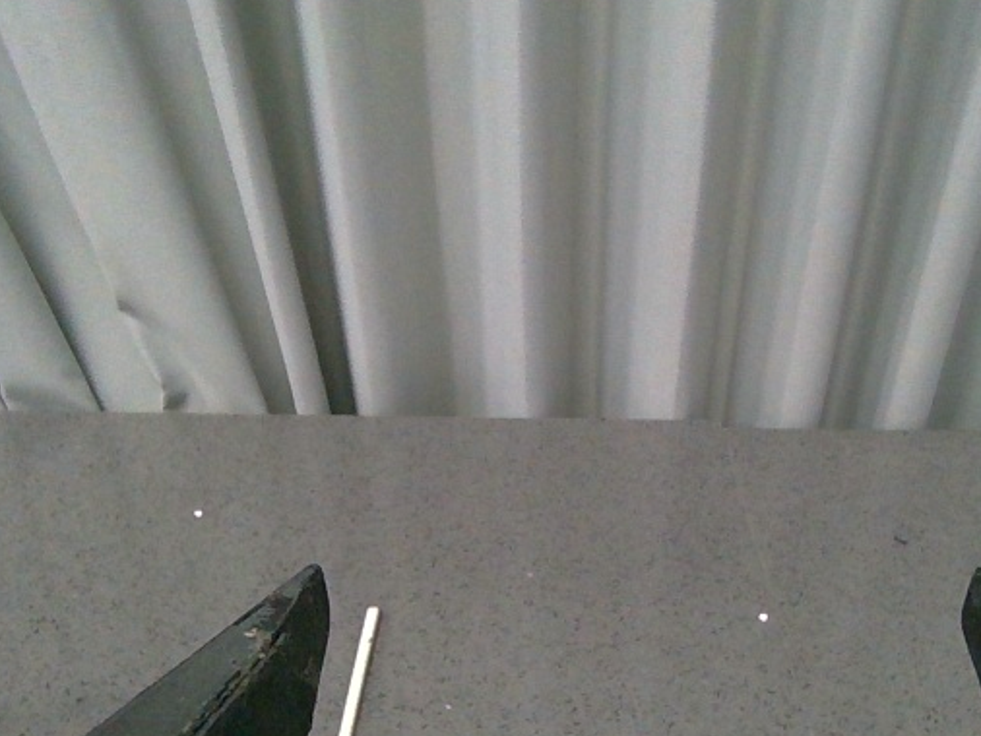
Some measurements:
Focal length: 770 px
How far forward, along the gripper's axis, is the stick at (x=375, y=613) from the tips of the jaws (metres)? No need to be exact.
approximately 0.28 metres
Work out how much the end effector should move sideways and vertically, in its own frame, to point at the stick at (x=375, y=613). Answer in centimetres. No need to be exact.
left by 13 centimetres / down by 28 centimetres
